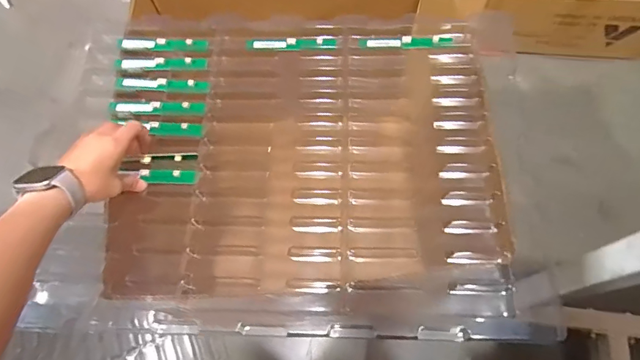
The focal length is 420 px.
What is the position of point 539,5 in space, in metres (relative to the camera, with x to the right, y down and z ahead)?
(0.569, -0.453, 1.093)

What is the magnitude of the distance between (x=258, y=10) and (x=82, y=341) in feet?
2.759

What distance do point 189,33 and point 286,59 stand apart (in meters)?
0.158

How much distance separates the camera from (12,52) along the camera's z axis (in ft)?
4.643

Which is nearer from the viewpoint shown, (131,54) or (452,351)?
(131,54)

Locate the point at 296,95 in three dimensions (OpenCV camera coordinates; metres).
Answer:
(-0.034, -0.124, 0.617)

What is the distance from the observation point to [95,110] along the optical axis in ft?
2.063

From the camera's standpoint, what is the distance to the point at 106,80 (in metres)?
0.654

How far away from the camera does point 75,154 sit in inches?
18.92

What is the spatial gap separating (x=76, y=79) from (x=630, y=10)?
4.176 ft

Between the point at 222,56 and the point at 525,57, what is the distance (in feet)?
3.138

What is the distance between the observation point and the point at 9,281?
345 mm

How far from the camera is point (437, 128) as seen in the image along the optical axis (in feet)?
1.898

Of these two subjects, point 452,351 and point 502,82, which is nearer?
point 452,351

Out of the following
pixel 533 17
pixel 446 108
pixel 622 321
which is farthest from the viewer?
pixel 533 17

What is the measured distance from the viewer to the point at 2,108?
1.372 metres

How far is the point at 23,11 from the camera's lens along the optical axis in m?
1.430

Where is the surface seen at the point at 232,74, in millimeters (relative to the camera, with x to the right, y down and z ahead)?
(-129, -156, 624)

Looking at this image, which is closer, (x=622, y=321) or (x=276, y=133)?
(x=276, y=133)

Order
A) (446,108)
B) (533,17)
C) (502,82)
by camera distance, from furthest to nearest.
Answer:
(502,82) → (533,17) → (446,108)

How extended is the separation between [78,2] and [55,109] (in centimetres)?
110.8

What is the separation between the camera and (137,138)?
0.547 m

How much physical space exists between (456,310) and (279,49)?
442 millimetres
